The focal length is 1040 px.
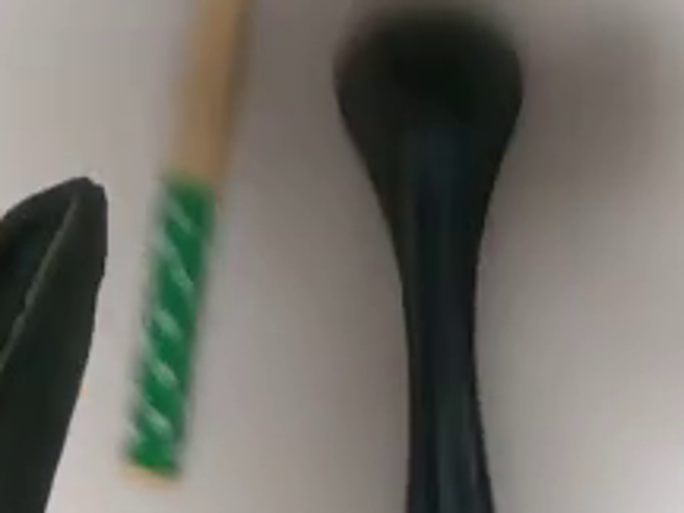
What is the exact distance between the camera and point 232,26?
0.27 metres

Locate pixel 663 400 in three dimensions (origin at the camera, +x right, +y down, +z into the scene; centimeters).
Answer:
(7.9, 3.5, 24.8)

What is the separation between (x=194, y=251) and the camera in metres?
0.26

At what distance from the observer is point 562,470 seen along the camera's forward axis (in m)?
0.25

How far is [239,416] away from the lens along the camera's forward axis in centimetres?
25.9

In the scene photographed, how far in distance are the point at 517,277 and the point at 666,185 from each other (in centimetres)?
4.4

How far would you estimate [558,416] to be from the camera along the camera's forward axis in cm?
25.1

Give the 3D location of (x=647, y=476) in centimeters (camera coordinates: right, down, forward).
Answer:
(7.4, 5.4, 24.7)

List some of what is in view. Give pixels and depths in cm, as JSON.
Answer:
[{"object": "black spoon", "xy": [444, 353], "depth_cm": 24.1}]

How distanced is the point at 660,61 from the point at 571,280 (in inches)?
2.39

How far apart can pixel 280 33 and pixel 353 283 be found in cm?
6.8

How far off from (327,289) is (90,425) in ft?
0.22

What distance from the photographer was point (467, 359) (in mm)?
243

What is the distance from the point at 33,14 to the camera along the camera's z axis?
0.898 ft

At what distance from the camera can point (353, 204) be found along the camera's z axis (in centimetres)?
26.1
